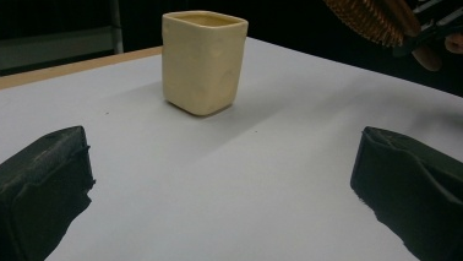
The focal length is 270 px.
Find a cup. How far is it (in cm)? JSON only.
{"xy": [203, 59], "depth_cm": 29.3}
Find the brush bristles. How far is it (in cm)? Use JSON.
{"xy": [369, 17], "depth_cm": 27.5}
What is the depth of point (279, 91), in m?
0.434
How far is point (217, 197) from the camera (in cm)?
23.1
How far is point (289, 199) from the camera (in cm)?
23.8
